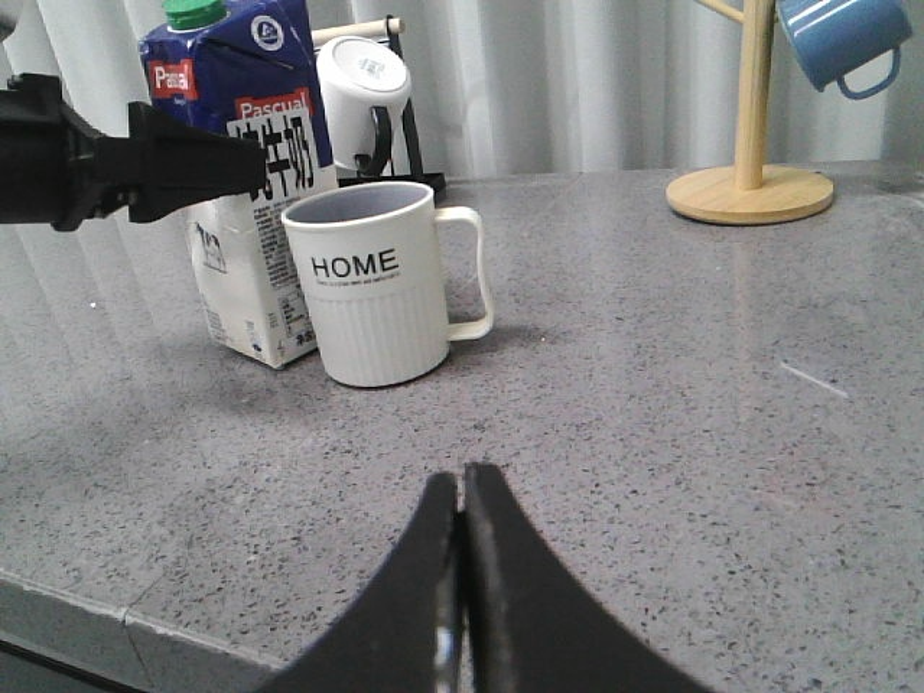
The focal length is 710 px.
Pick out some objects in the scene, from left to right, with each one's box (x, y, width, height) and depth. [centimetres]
1. white mug: [282, 180, 212, 207], 35.3 cm
2. wooden mug stand: [312, 16, 134, 185], 66.9 cm
3. white mug: [316, 36, 95, 139], 61.4 cm
4. wooden mug stand: [666, 0, 168, 225], 57.9 cm

